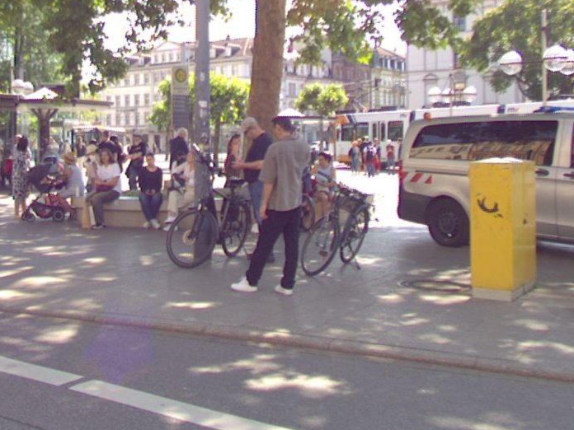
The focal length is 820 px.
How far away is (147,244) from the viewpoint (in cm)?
1191

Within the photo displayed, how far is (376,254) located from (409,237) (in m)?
2.01

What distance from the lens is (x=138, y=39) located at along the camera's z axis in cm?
1632

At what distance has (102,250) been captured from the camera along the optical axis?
11077 mm

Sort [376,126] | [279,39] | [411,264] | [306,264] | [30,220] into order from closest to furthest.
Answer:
[306,264] → [411,264] → [30,220] → [279,39] → [376,126]

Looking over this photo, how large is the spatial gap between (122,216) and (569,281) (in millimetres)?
7476

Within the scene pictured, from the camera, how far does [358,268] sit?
33.5ft

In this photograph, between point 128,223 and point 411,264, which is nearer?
point 411,264

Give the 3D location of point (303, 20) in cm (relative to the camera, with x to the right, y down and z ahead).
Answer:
(34, -414, 1814)

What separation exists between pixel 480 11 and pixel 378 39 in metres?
1.76

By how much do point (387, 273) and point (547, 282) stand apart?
5.25ft

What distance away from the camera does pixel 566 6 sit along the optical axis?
202 feet

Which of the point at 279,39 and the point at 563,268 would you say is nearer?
the point at 563,268

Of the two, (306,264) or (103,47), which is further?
(103,47)

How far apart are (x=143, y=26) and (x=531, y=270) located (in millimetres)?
10354

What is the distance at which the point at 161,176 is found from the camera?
14.2 m

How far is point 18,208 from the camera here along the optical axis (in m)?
15.4

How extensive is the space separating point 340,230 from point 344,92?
57.9 m

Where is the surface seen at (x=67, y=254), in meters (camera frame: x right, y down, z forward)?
(-2.88, 0.53, 10.61)

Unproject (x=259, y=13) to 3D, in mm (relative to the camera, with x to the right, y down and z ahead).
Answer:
(-537, -3805, 15939)

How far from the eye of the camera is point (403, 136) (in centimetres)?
4739

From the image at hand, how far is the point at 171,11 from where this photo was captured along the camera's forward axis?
16.4m

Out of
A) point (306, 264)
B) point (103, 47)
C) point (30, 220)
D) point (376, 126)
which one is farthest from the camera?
point (376, 126)
